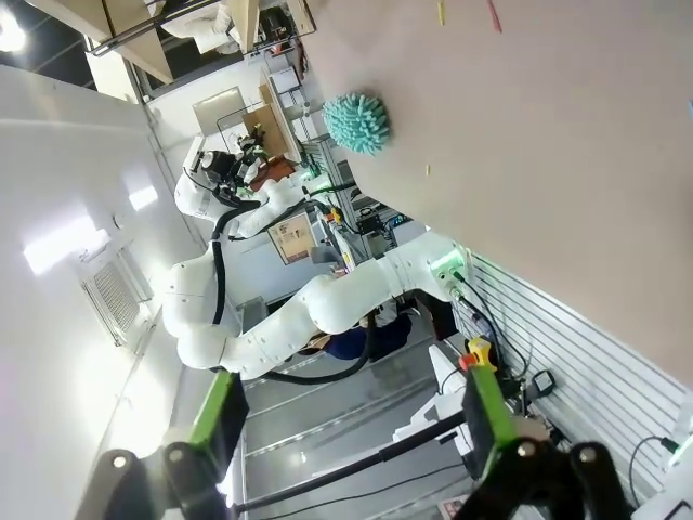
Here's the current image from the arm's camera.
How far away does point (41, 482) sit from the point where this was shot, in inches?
46
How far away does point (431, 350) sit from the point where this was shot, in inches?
47
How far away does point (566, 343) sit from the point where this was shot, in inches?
24
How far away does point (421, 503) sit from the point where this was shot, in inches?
117
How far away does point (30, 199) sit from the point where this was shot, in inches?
70
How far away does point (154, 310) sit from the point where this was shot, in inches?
121
